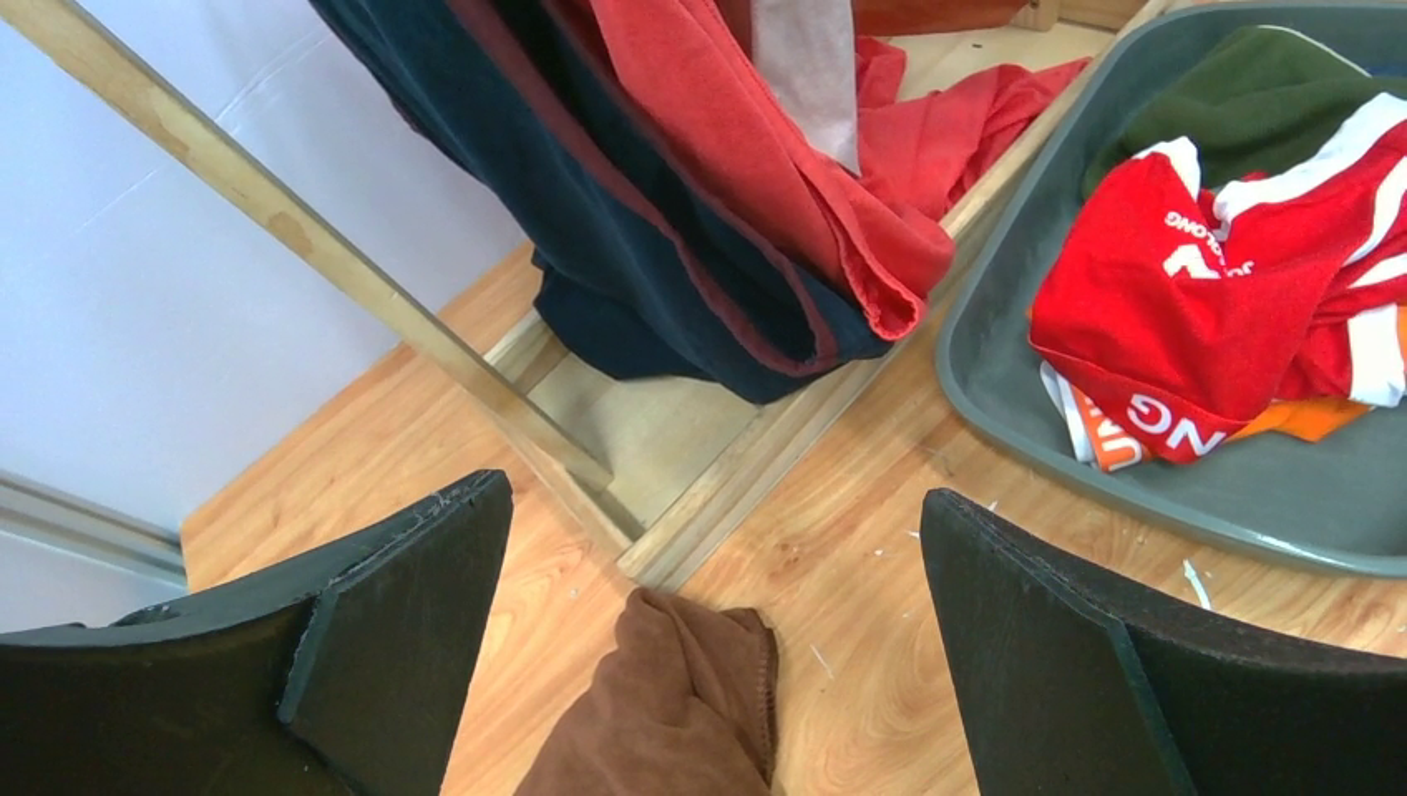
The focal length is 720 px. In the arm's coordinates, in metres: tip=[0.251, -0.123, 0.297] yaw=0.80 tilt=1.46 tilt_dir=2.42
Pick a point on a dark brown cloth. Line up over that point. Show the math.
Dark brown cloth: at (666, 730)
Where the gripper would land: (918, 725)
Offset right in the image ≈ -0.118 m
Offset up in the image ≈ -0.006 m
Image right, in the arm's axes = (cos(yaw), sin(yaw)) = (cos(0.80), sin(0.80)) = (0.697, 0.717)
Image up, in the arm's axes = (-sin(yaw), cos(yaw)) = (-0.717, 0.697)
Move = offset right × image right + offset up × image up = -0.118 × (0.697, 0.717) + (-0.006) × (-0.717, 0.697) = (-0.078, -0.089) m
Goal = tip + move = (0.251, -0.123) + (-0.078, -0.089) = (0.173, -0.212) m
Distance to move = √((-0.078)² + (-0.089)²) = 0.118 m
Lined up already (within 0.02 m)? 0.118 ≥ 0.02, so no
